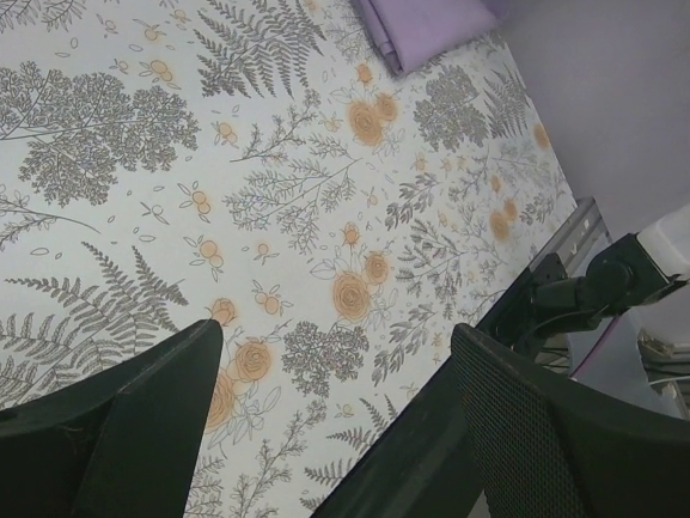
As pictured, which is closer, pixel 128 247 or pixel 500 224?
pixel 128 247

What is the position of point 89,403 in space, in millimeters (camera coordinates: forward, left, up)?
(79, 44, -25)

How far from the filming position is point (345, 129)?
0.432 metres

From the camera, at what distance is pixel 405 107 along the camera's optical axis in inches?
19.65

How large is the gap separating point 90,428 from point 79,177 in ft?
0.813

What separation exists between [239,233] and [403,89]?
0.885ft

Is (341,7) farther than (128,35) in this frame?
Yes

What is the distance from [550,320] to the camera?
1.768ft

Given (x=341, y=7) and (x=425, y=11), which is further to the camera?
(x=425, y=11)

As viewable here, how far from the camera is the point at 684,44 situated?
23.86 inches

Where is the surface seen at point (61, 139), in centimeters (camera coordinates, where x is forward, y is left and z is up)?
(27.4, 16.8, 7.1)

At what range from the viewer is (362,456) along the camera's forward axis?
0.366 metres

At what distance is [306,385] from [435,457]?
15.3 centimetres

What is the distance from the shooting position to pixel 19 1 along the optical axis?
277mm

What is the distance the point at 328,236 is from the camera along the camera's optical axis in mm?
390

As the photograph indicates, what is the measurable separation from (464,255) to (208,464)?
33.5cm

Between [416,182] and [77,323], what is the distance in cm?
33.6

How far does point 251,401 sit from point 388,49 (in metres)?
0.369

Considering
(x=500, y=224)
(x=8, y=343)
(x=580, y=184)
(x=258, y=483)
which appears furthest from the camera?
(x=580, y=184)

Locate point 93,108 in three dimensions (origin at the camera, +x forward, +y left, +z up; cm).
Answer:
(29.1, 15.7, 9.4)

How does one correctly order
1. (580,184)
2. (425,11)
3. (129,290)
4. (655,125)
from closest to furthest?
1. (129,290)
2. (425,11)
3. (655,125)
4. (580,184)

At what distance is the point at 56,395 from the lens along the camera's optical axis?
3.34 inches

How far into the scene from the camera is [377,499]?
36.2cm
